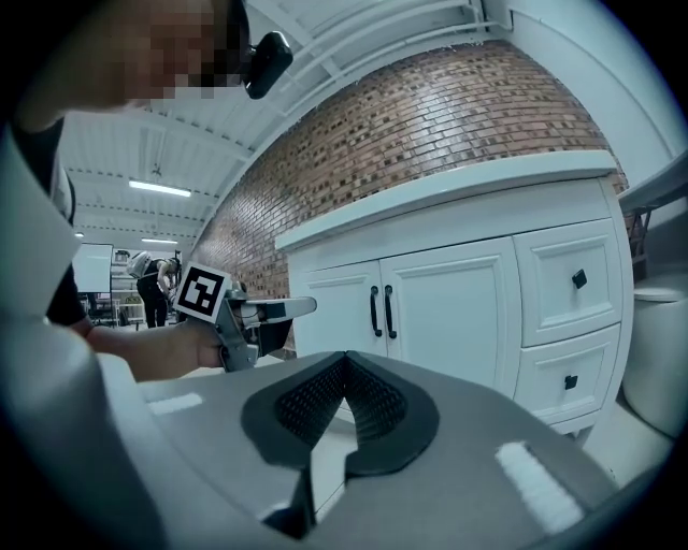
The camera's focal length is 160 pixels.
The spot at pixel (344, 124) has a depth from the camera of 0.94 meters.
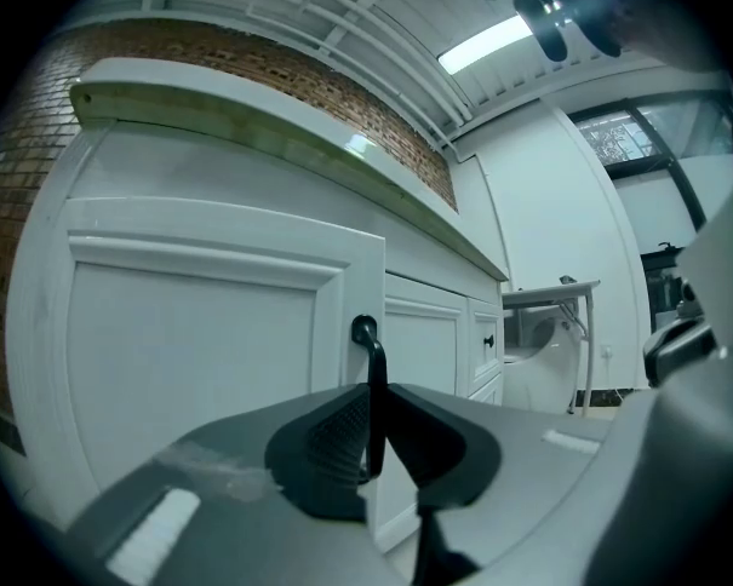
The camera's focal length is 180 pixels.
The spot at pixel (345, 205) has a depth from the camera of 0.18 meters.
